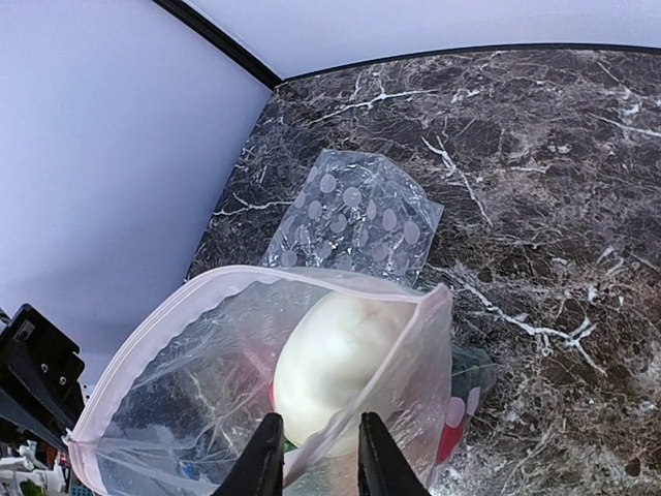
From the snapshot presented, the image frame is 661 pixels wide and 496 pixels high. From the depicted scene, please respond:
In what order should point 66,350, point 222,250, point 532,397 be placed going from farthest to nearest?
point 222,250 > point 532,397 > point 66,350

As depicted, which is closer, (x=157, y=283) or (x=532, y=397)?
(x=532, y=397)

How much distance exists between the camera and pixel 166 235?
740mm

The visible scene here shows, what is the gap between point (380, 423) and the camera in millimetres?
81

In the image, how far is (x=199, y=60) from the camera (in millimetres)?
706

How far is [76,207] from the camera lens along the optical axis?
0.589 m

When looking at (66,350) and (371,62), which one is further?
(371,62)

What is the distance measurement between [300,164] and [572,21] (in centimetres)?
49.8

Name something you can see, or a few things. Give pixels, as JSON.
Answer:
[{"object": "radish", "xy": [335, 362]}]

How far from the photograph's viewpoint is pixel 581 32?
32.5 centimetres

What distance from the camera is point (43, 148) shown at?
51.9 cm

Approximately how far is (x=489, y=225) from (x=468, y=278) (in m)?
0.063

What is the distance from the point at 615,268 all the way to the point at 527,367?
0.128m

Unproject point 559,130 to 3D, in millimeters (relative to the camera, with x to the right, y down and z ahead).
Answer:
(275, -136, 329)

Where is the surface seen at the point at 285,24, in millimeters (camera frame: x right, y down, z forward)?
(-70, -443, 601)

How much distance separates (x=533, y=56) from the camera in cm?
37.6

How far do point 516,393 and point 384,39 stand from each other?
574 mm

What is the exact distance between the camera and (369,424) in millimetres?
83
